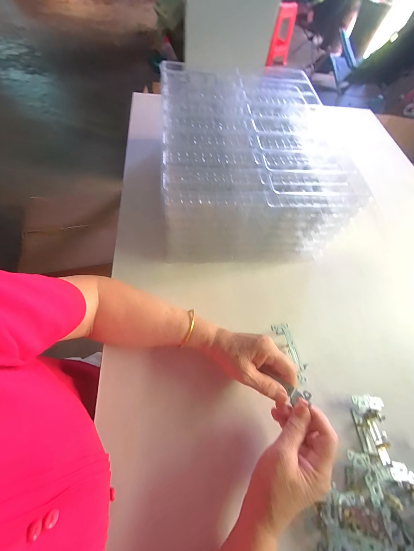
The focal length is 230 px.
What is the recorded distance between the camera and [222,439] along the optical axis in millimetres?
338

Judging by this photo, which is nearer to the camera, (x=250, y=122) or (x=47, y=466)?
(x=47, y=466)

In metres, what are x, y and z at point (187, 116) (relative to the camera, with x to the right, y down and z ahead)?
(-0.041, -0.331, 0.471)

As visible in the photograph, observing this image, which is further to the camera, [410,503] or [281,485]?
[410,503]

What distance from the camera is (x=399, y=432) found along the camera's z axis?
0.379 metres

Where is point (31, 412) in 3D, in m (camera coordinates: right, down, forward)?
(-0.154, 0.120, 0.198)

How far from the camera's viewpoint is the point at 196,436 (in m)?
0.343

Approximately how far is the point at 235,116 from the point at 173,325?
0.437 meters

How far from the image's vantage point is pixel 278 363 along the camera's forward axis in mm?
312

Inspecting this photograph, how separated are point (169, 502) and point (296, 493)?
0.173 metres

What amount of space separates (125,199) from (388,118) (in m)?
2.197

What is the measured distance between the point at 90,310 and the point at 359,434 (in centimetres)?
46.3

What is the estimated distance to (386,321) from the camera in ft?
1.678

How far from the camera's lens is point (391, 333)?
0.497 meters

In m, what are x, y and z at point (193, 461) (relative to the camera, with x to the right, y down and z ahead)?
(-0.019, 0.269, 0.326)

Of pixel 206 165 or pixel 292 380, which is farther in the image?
pixel 206 165

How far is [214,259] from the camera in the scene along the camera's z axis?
1.571ft

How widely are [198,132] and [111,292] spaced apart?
35.1 centimetres

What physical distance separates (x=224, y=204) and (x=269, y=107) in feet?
1.054

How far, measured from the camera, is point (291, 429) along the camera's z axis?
278 millimetres

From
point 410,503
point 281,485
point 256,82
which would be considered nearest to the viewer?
point 281,485

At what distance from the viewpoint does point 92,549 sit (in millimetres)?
205

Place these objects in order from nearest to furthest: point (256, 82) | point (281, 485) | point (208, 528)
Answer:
point (281, 485), point (208, 528), point (256, 82)
